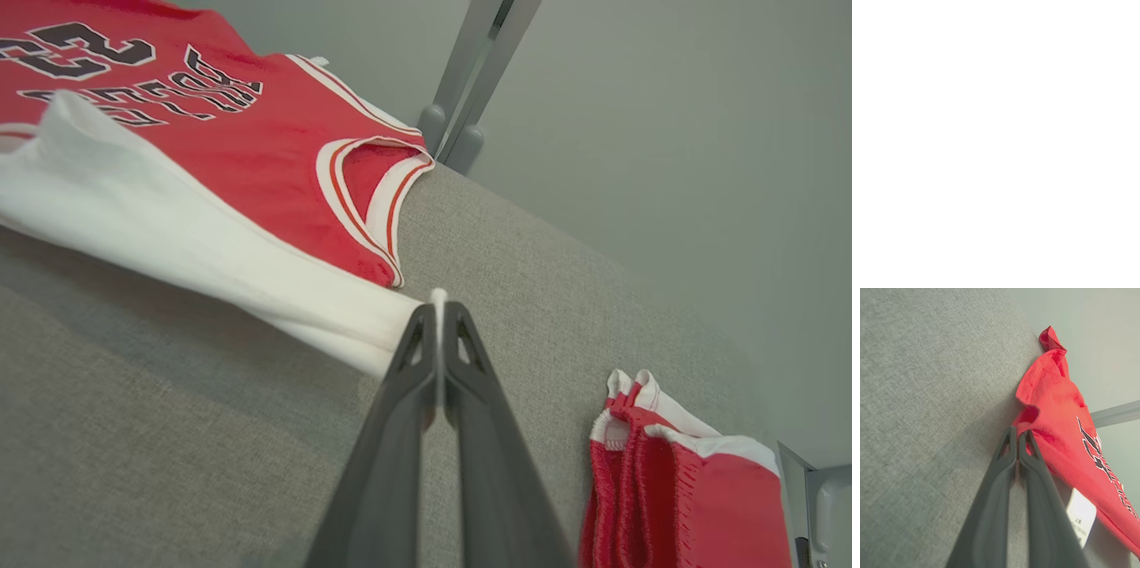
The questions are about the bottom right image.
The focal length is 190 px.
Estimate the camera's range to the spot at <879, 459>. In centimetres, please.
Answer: The camera is 9.6 centimetres from the spot at <879, 459>.
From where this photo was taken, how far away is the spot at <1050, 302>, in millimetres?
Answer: The spot at <1050, 302> sits about 527 millimetres away.
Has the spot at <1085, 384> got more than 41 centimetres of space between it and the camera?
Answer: yes
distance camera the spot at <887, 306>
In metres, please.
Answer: Estimated at 0.117 metres.
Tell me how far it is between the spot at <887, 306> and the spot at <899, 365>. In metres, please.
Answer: ~0.041 metres
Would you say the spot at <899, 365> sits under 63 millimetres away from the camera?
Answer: no
